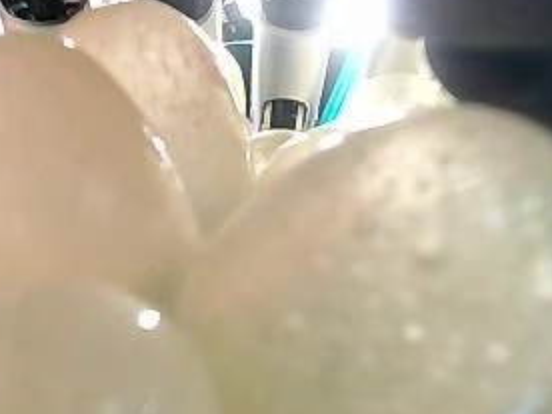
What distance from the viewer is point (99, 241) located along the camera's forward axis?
2.35 inches

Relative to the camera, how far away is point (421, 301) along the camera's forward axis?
6.2 cm

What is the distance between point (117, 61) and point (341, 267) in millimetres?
38

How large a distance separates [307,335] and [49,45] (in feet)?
0.125

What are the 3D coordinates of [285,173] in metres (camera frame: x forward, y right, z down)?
(0.064, 0.001, -0.003)

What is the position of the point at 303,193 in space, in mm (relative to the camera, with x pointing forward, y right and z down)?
(58, 2, -1)

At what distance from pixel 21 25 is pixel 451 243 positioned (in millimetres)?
73

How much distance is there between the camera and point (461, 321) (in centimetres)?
6.5

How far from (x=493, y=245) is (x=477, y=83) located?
0.067 ft

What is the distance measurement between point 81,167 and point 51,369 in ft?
0.065

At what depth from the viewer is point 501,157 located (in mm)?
71

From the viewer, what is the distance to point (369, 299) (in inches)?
2.38

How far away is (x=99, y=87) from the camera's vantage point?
6.2cm

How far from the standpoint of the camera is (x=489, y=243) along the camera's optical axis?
6.7 centimetres

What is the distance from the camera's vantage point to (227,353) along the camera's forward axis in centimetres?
6.2

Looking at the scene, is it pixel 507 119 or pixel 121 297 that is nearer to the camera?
pixel 121 297

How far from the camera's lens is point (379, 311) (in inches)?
2.43

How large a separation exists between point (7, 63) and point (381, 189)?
3.8cm

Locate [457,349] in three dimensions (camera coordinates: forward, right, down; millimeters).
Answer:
(65, 19, 15)
